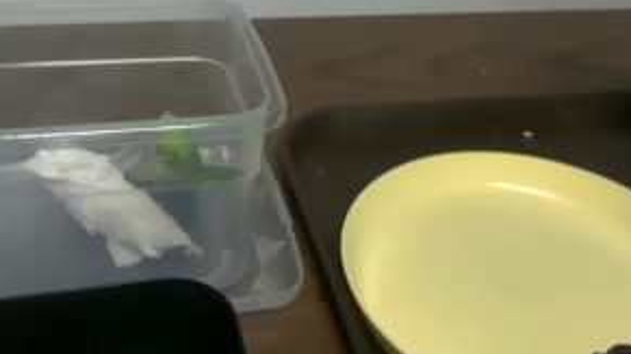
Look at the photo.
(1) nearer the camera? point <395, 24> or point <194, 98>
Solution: point <194, 98>
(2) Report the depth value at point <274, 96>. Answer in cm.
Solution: 29.2 centimeters
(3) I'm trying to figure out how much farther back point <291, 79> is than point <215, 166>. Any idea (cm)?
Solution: 23.6 centimeters
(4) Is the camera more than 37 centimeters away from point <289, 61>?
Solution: yes
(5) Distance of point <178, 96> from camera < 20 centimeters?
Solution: no
